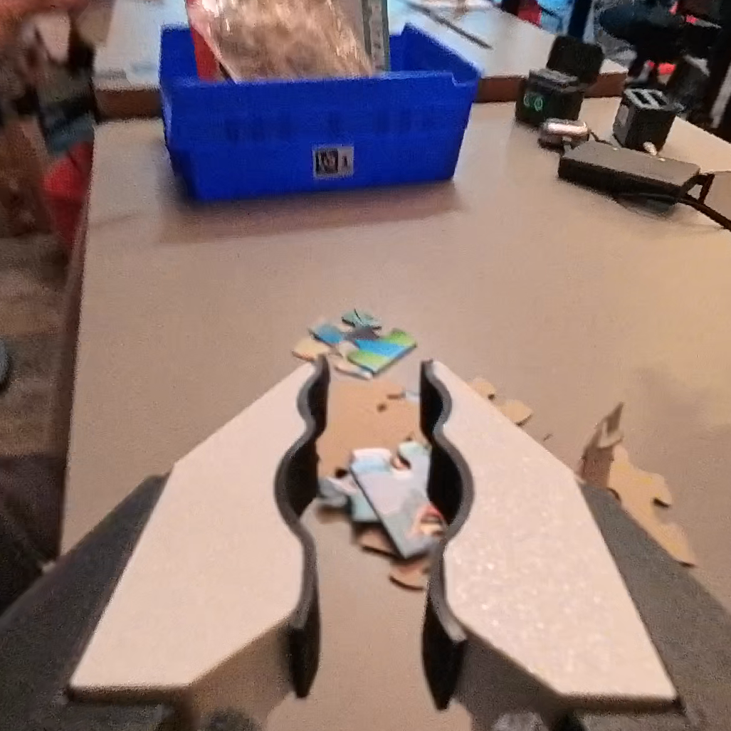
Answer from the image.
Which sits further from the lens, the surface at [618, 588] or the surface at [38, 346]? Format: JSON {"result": "surface at [38, 346]"}
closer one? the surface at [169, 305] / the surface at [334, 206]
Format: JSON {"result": "surface at [169, 305]"}
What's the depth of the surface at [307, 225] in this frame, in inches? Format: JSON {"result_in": 21.1}
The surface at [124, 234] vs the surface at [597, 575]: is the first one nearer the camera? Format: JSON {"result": false}
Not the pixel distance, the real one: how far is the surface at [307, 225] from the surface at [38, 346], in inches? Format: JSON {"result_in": 49.6}
